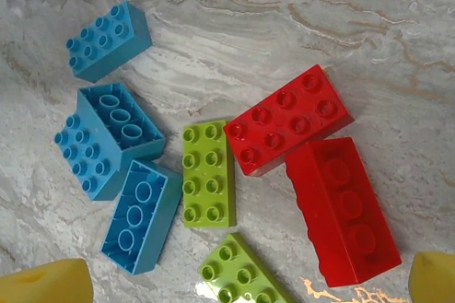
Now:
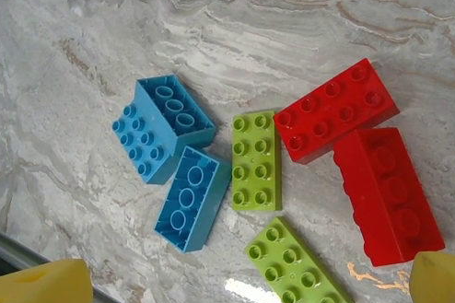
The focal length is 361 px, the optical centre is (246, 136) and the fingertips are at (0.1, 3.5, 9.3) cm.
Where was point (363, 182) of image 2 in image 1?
[315, 198]
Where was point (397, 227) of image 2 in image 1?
[351, 244]
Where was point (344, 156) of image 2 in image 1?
[297, 169]
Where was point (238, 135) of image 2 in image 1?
[188, 147]
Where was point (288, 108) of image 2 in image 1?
[239, 118]
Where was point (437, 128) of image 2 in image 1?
[391, 137]
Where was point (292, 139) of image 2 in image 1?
[243, 151]
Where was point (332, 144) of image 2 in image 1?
[285, 156]
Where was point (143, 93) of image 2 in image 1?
[85, 103]
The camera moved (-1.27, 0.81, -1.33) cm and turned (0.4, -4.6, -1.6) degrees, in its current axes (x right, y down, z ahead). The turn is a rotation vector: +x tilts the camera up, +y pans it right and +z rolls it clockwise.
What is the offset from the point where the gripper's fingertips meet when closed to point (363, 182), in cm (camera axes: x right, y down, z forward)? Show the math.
Match in image 1: (315, 198)
Lens distortion: small
With the camera's turn undone = (315, 198) rotated by (-0.4, 4.6, 1.6) degrees = (344, 204)
Shift in y = 204 − 182 = 22 px
Pixels from centre = 204 − 136 = 68 px
Depth = (focal length × move down − pixels from centre × move ahead) / shift = (361 × 0.81 − 68 × (-1.33)) / 22 = (292.41 − (-90.44)) / 22 = 382.85 / 22 = 17.4 cm
Right of the camera = (x − centre x) × depth / focal length = (363 − 246) × 17.4 / 361 = 5.6 cm
Down from the camera = (y − centre y) × depth / focal length = (182 − 136) × 17.4 / 361 = 2.2 cm
Offset = (right, down, depth) − fingertips = (5.6, 2.2, 17.4) − (0.1, 3.5, 9.3) = (5.5, -1.3, 8.1) cm
Between the fingers? no
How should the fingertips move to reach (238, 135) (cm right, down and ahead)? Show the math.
Match in image 1: (188, 147)
Lens distortion: small
With the camera's turn undone = (188, 147) rotated by (-0.4, 4.6, 1.6) degrees = (217, 148)
Shift in x = 217 − 238 = -21 px
Pixels from centre = 217 − 246 = -29 px
Depth = (focal length × move right − pixels from centre × move ahead) / shift = (361 × (-1.27) − (-29) × (-1.33)) / (-21) = (-458.47 − 38.57) / (-21) = -497.04 / (-21) = 23.7 cm
Right of the camera = (x − centre x) × depth / focal length = (238 − 246) × 23.7 / 361 = -0.5 cm
Down from the camera = (y − centre y) × depth / focal length = (135 − 136) × 23.7 / 361 = -0.1 cm
Offset = (right, down, depth) − fingertips = (-0.5, -0.1, 23.7) − (0.1, 3.5, 9.3) = (-0.6, -3.6, 14.4) cm
Between the fingers? no
